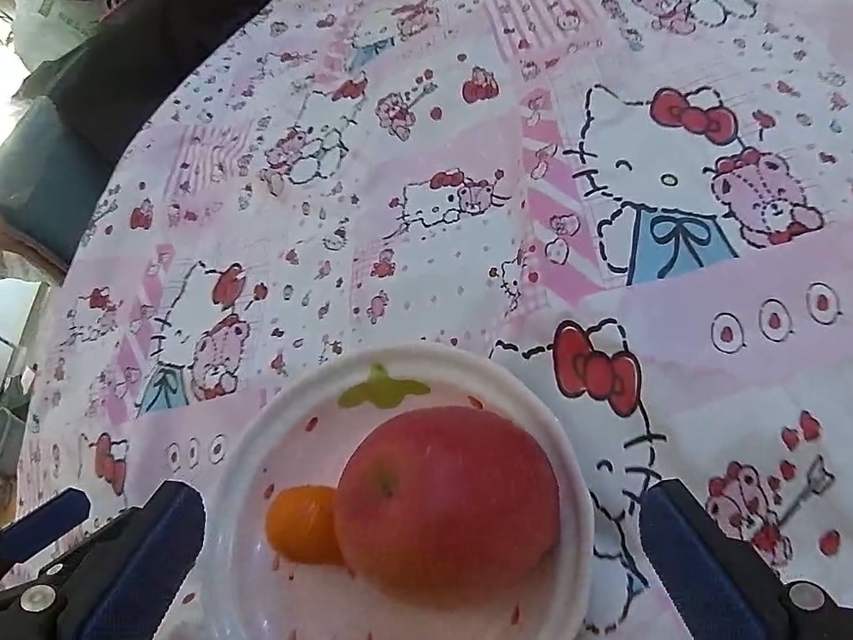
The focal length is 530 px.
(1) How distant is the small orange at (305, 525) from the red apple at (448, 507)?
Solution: 88 millimeters.
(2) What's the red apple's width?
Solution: 83 millimeters.
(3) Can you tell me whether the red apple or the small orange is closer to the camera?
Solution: The red apple.
